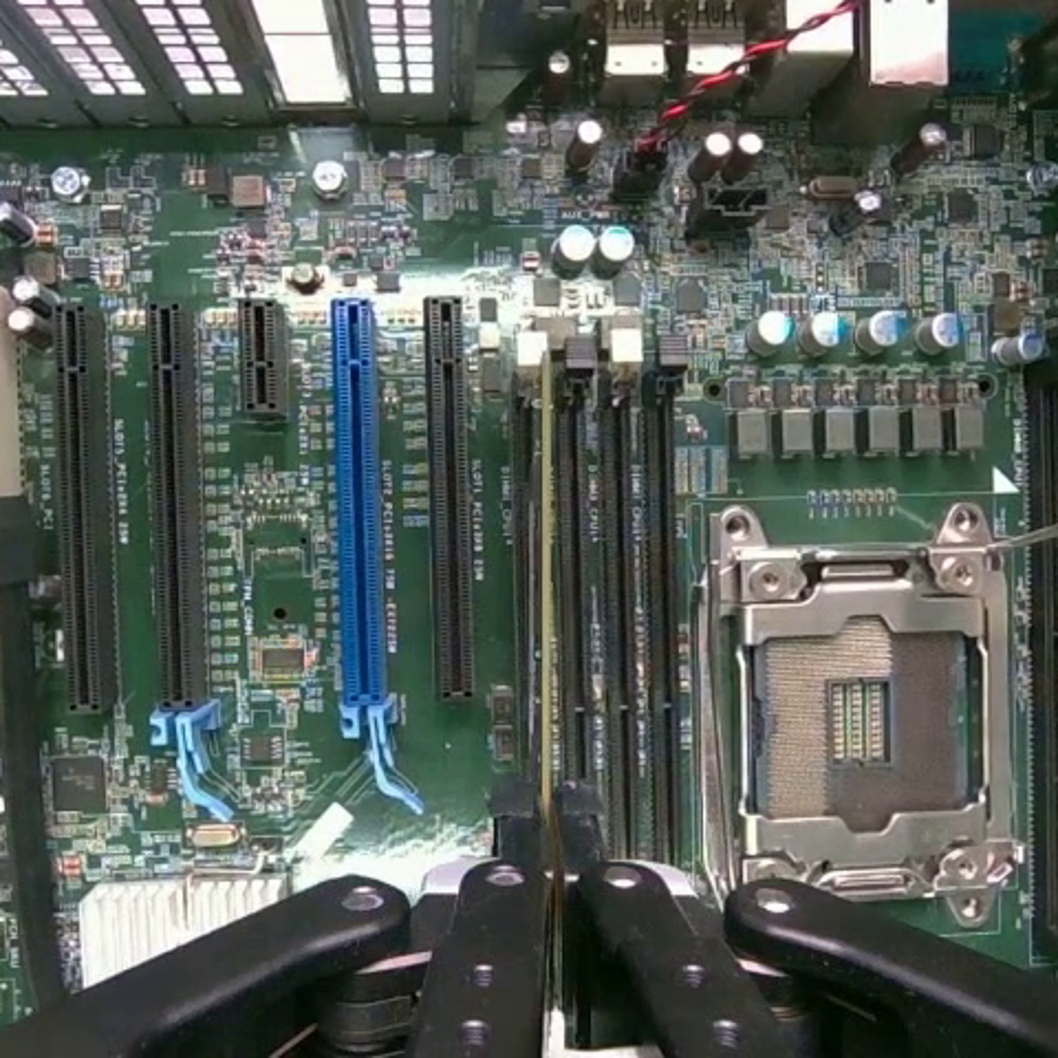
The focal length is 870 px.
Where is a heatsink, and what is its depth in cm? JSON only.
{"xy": [133, 924], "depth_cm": 19.2}
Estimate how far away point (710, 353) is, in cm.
20.4
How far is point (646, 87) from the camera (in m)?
0.193
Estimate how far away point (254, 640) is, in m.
0.200
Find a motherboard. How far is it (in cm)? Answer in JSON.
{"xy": [408, 439], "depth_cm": 20.1}
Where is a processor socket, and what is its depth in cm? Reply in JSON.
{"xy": [854, 710], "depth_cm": 20.5}
